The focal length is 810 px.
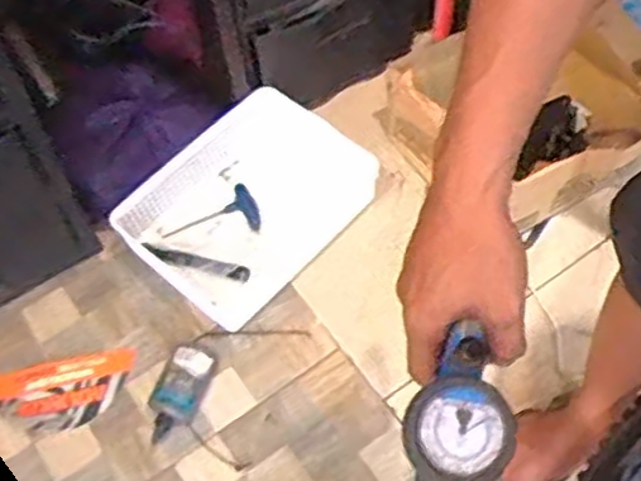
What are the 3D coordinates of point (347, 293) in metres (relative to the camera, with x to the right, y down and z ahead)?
(0.039, 0.076, 1.177)

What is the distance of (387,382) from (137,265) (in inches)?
16.98

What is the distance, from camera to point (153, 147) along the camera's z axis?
3.956 ft

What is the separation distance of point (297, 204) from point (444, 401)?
79.7cm

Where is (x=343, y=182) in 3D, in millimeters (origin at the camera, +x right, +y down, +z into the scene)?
(35, -87, 1229)

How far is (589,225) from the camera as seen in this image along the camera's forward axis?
3.932ft

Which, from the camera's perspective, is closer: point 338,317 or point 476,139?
point 476,139

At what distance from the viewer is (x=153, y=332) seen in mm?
1172

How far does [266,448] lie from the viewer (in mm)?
1060

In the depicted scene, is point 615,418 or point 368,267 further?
point 368,267

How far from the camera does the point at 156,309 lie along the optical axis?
3.948 ft

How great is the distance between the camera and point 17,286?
1.21m

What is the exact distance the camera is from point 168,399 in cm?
108.1

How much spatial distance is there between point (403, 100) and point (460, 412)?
84.5cm

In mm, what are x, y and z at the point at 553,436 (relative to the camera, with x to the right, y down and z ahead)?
(281, 236, 970)

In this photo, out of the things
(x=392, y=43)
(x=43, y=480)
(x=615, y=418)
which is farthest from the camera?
(x=392, y=43)

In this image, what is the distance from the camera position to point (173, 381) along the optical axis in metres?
1.10

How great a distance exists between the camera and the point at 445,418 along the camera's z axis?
0.45 m

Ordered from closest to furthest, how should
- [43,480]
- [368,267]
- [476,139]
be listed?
[476,139]
[43,480]
[368,267]

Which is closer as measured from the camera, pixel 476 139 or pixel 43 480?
pixel 476 139

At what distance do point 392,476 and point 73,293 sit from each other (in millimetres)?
532

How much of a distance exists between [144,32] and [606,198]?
0.76 metres

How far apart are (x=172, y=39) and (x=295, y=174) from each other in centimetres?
29.6
